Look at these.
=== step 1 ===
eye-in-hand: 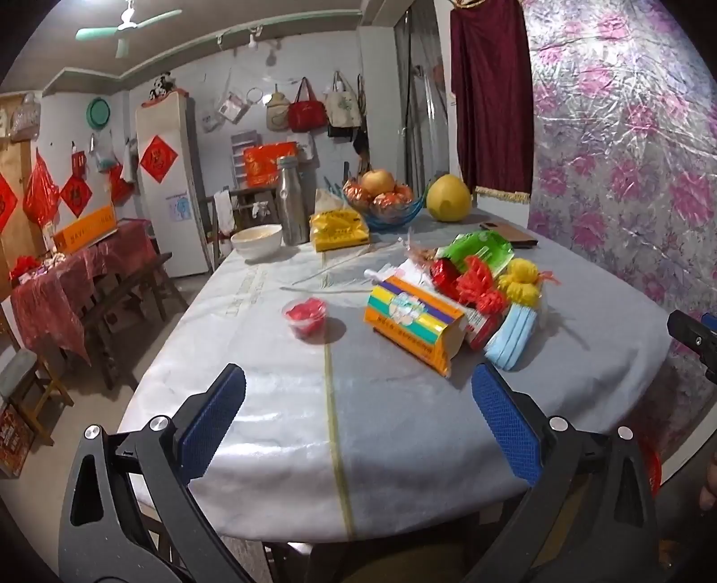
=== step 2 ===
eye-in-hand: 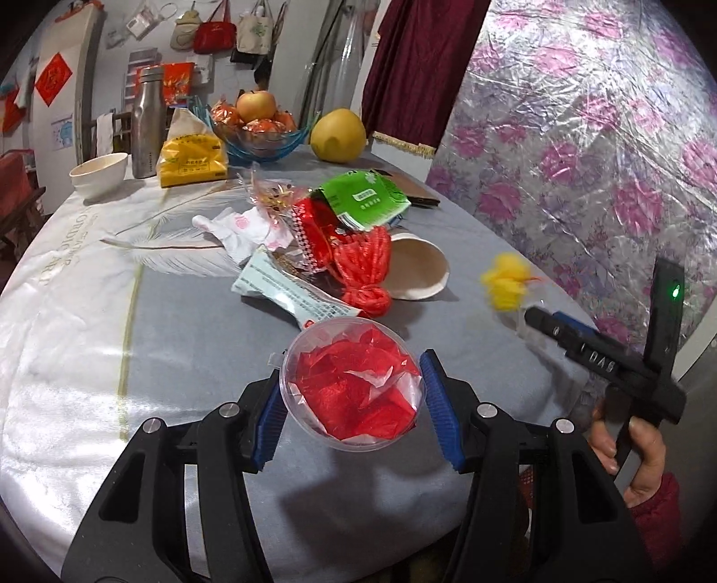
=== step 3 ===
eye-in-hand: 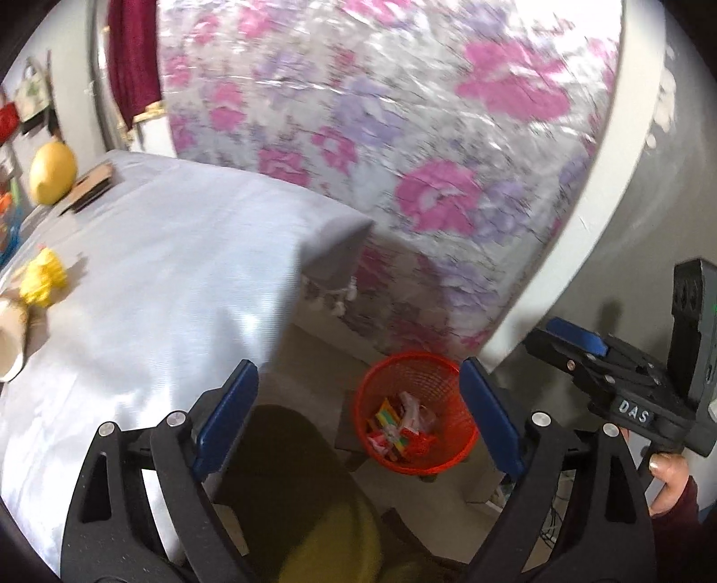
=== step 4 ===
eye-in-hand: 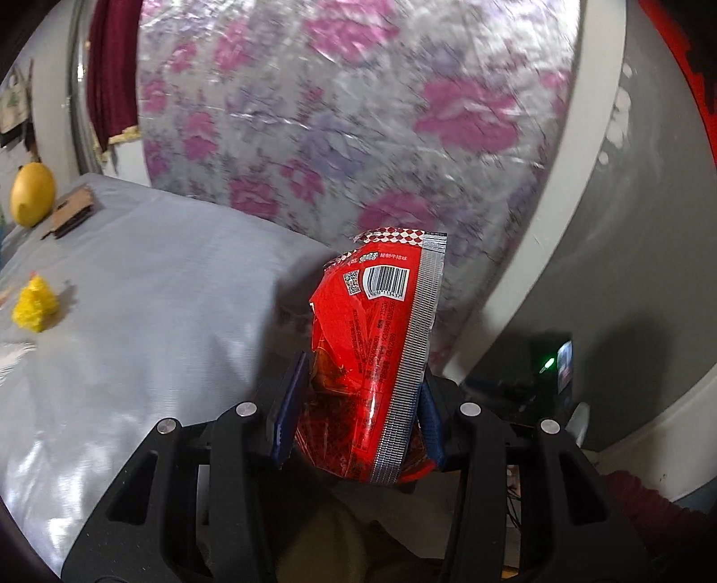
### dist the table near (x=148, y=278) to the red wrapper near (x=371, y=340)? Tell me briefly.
roughly 198 mm

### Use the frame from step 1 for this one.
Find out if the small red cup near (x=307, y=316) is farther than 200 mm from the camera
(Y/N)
Y

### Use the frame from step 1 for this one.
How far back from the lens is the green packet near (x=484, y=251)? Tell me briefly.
That's 315 mm.

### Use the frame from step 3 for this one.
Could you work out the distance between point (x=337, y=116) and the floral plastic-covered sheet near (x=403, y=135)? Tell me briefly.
Close to 99 mm.

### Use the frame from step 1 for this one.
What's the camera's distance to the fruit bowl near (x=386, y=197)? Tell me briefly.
Estimated at 641 mm.

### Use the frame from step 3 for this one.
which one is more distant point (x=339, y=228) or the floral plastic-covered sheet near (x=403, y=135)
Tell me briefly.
The floral plastic-covered sheet near (x=403, y=135), by depth.

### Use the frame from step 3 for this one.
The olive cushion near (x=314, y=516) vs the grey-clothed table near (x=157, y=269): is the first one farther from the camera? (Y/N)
Y

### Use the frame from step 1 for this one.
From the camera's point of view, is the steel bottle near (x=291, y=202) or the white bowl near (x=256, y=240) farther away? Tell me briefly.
That's the steel bottle.

